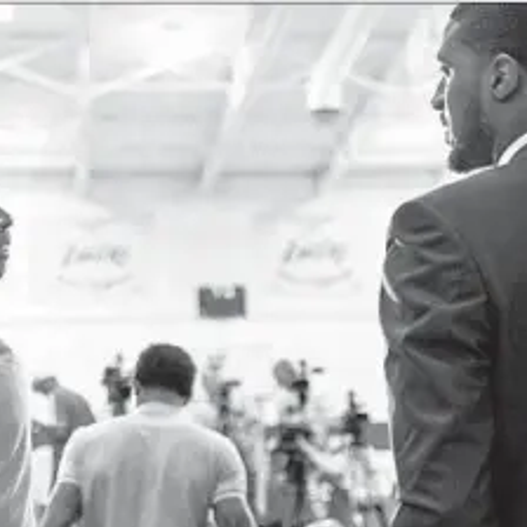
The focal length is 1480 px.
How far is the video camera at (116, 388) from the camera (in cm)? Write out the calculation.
Edge pixels: (111, 361), (124, 414)
Actual size ≈ 21.9 cm
Apparent size = √((124 - 111)² + (414 - 361)²) = 55 px
Distance from the camera = focal length × actual size / apparent size = 1480 × 21.9 / 55 = 589.3 cm
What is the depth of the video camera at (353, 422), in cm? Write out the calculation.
Edge pixels: (355, 393), (350, 445)
Actual size ≈ 30.3 cm
Apparent size = √((355 - 350)² + (445 - 393)²) = 52 px
Distance from the camera = focal length × actual size / apparent size = 1480 × 30.3 / 52 = 862.4 cm
